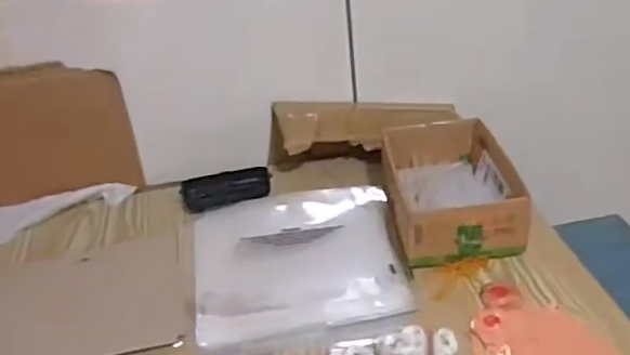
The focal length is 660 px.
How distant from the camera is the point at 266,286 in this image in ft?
2.211

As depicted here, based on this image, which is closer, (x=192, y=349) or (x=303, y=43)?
(x=192, y=349)

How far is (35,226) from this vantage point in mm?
815

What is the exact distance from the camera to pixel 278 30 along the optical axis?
0.826 meters

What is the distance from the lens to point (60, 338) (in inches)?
25.37

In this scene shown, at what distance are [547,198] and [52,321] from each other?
705 millimetres

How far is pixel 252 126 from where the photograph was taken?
876 mm

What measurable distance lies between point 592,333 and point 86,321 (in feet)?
1.567

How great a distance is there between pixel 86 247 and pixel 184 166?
0.548 ft

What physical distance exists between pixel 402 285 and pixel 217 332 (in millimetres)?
187

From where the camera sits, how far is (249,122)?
87.5 cm

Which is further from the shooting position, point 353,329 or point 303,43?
point 303,43

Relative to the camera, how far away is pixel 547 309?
2.038 feet

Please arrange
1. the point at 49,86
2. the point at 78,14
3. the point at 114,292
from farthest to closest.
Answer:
the point at 49,86 > the point at 78,14 > the point at 114,292

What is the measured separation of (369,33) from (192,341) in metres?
0.455

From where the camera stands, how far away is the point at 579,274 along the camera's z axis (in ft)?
2.149

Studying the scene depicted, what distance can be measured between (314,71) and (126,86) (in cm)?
23.5

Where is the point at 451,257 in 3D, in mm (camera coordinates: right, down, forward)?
(140, 82, 678)

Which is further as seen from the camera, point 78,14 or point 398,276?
point 78,14

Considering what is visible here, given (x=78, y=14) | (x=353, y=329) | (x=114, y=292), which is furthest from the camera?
(x=78, y=14)

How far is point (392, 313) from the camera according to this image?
630 millimetres

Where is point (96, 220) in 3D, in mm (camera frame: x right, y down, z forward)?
(-270, 53, 820)

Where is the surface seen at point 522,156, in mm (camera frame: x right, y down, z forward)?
(306, -31, 977)
